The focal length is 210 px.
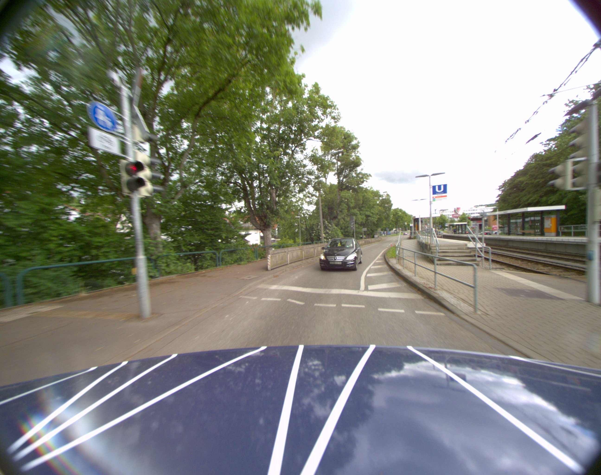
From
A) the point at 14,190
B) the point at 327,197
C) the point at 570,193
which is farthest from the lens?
the point at 327,197

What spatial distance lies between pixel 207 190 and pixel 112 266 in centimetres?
532

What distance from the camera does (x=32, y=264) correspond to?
6351 mm

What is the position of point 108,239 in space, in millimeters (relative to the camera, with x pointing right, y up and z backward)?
(-6962, 7, -7610)

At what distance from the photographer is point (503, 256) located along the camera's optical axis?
14.0 metres

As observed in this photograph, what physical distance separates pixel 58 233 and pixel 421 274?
11.8 meters

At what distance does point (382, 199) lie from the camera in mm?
59276

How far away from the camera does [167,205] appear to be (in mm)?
7784

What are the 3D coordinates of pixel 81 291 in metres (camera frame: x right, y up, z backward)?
(-7.34, -1.73, -7.04)

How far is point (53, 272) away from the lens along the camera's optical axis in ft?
17.2

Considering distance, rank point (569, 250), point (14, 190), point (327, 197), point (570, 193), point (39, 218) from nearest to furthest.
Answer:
1. point (570, 193)
2. point (39, 218)
3. point (14, 190)
4. point (569, 250)
5. point (327, 197)

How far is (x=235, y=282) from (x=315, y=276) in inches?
129

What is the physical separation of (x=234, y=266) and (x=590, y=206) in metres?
11.9

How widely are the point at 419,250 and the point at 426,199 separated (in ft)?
24.1

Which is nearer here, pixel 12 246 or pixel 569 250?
pixel 12 246

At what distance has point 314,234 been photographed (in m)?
27.4

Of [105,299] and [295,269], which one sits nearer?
[105,299]

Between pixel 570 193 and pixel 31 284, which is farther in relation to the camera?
pixel 31 284

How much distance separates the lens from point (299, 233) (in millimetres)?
26212

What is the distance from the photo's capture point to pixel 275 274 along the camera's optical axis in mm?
9206

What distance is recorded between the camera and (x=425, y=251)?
13079 mm

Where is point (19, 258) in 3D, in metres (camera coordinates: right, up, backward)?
(-7.37, -0.49, -5.50)

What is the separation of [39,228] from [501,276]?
14140 millimetres
